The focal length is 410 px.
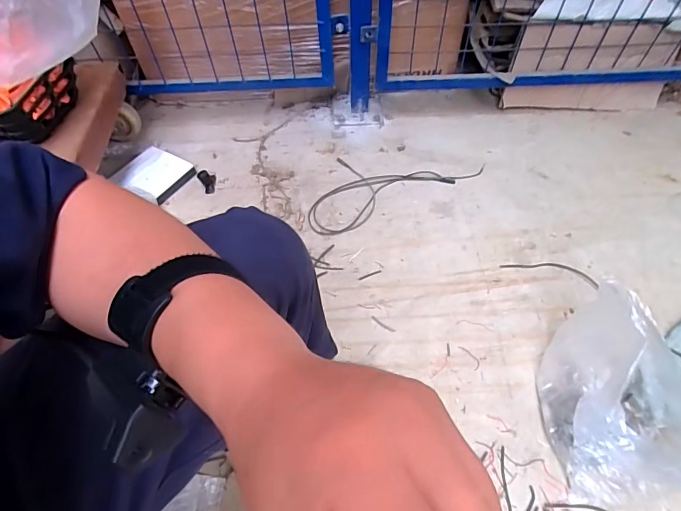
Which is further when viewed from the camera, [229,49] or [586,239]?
[229,49]

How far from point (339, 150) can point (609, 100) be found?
758 mm

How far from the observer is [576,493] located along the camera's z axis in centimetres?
63.1

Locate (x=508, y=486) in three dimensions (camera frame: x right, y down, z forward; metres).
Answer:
(0.264, 0.363, 0.653)

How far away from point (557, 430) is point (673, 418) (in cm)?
19.1

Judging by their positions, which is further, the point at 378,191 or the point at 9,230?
the point at 378,191

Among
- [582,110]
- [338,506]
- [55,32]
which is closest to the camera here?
[338,506]

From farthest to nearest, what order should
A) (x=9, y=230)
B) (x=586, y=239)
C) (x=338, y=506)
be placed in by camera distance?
1. (x=586, y=239)
2. (x=9, y=230)
3. (x=338, y=506)

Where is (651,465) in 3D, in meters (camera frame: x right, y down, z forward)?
(0.426, 0.288, 0.568)

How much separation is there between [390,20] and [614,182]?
2.188ft

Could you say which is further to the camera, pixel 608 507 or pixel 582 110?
pixel 582 110

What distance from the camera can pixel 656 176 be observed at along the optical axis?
100.1 centimetres

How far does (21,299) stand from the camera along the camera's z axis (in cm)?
23.0

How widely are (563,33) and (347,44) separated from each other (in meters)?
0.525

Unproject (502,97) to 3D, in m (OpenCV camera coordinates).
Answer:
(0.447, -0.435, 1.138)

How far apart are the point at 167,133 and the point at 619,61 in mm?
1216

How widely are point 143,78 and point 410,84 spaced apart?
2.457 ft

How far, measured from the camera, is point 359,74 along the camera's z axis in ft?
3.553

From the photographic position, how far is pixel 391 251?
0.897 m

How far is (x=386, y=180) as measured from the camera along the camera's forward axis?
103.7cm

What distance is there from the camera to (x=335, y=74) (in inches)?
45.90

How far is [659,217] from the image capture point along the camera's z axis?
928 mm

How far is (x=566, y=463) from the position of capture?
0.642 metres
